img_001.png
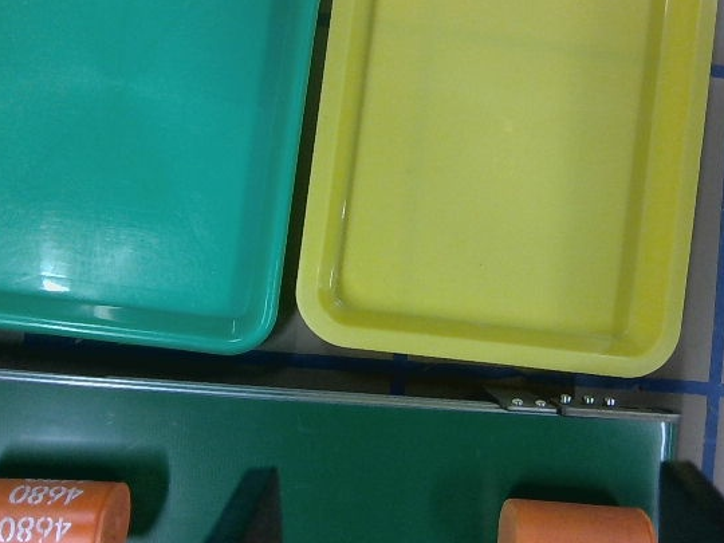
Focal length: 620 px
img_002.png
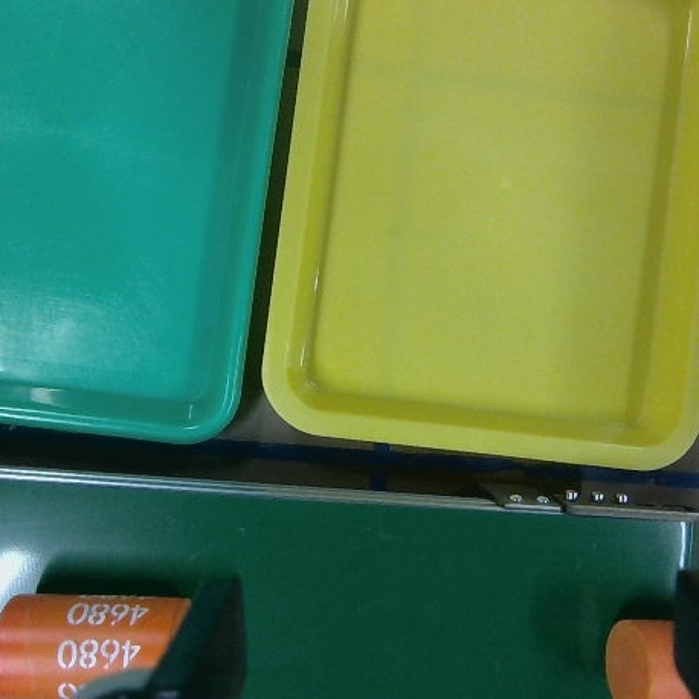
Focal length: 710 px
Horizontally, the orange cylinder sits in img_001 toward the left.
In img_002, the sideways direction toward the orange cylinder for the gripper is left.
